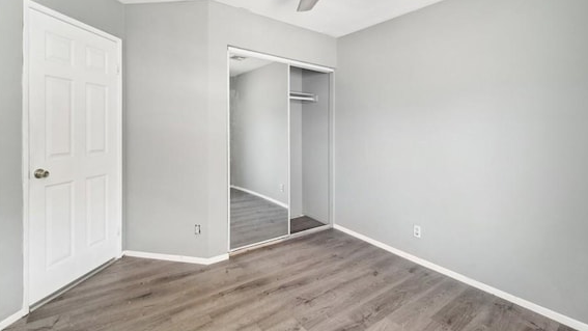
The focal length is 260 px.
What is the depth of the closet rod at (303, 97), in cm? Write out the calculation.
Edges: (288, 95), (317, 99)
Real size ≈ 41.3 cm
Size in pixels = √((317 − 288)² + (99 − 95)²) = 29 px
Depth = focal length × real size / size in pixels = 260 × 41.3 / 29 = 370.3 cm
